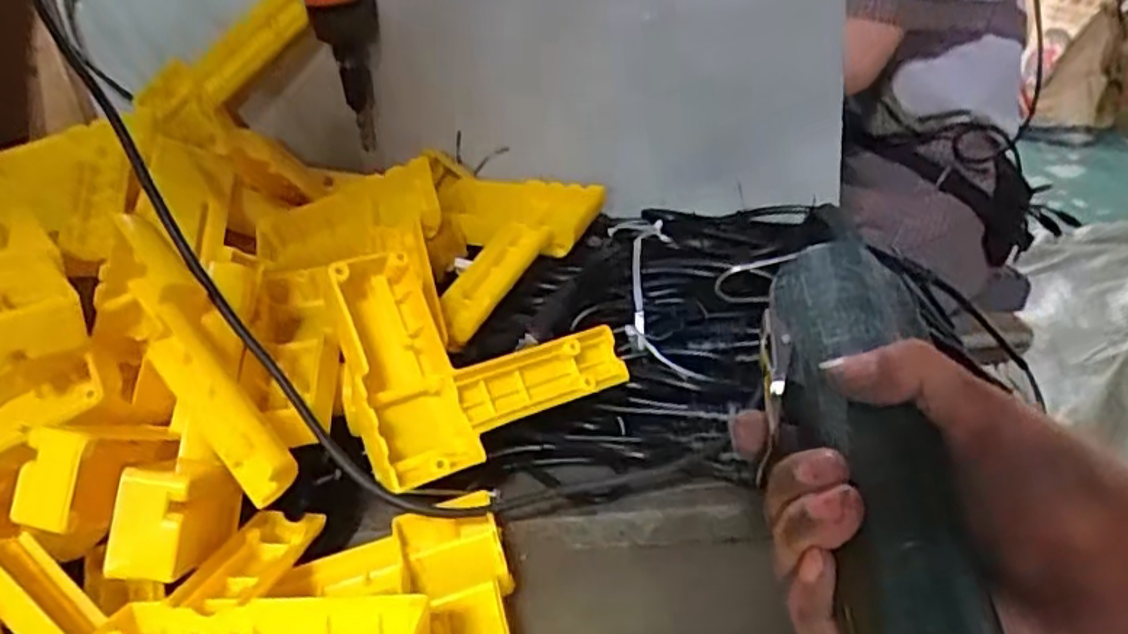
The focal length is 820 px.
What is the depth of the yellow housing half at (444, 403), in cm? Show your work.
Edge pixels: (343, 371), (628, 371)
Real size ≈ 14.9 cm
Size in the image = 628 − 343 = 285 px
Depth = focal length × real size ÷ size in the image = 820 × 14.9 ÷ 285 = 42.9 cm
